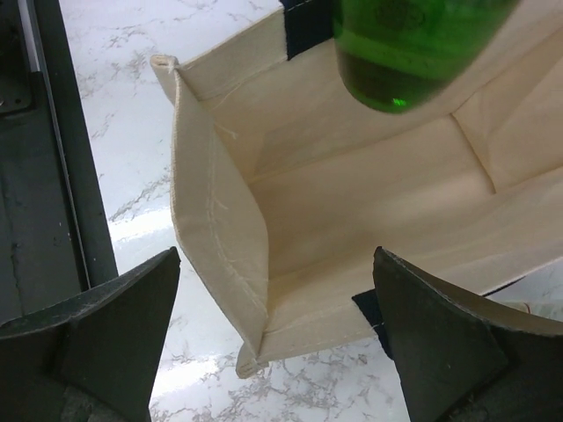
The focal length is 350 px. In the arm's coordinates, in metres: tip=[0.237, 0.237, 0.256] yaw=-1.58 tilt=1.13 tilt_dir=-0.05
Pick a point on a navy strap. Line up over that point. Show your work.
Navy strap: at (308, 17)
Where the gripper would land: (258, 287)
Gap right in the picture ~ 0.016 m
Gap up in the picture ~ 0.117 m
Picture right, in the arm's axes = (cos(yaw), sin(yaw)) = (cos(-1.58), sin(-1.58)) = (-0.009, -1.000)
Picture up, in the arm's axes = (-sin(yaw), cos(yaw)) = (1.000, -0.009)
Move = gap right * picture right + gap up * picture up = 0.016 * (-0.009, -1.000) + 0.117 * (1.000, -0.009) = (0.117, -0.017) m
Target = tip + move = (0.237, 0.237) + (0.117, -0.017) = (0.354, 0.220) m
Length of the move = sqrt(0.117**2 + (-0.017)**2) = 0.118 m
Lined up to begin with (within 0.02 m)? 0.118 >= 0.02, so no
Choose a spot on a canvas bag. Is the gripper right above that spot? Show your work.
Canvas bag: at (296, 179)
Where the gripper would land: (258, 287)
Gap right in the picture ~ 0.044 m
Gap up in the picture ~ 0.123 m
Picture right, in the arm's axes = (cos(yaw), sin(yaw)) = (cos(-1.58), sin(-1.58)) = (-0.009, -1.000)
Picture up, in the arm's axes = (-sin(yaw), cos(yaw)) = (1.000, -0.009)
Move = gap right * picture right + gap up * picture up = 0.044 * (-0.009, -1.000) + 0.123 * (1.000, -0.009) = (0.123, -0.045) m
Target = tip + move = (0.237, 0.237) + (0.123, -0.045) = (0.360, 0.192) m
Length of the move = sqrt(0.123**2 + (-0.045)**2) = 0.131 m
Lined up (within 0.02 m)? 0.131 >= 0.02, so no
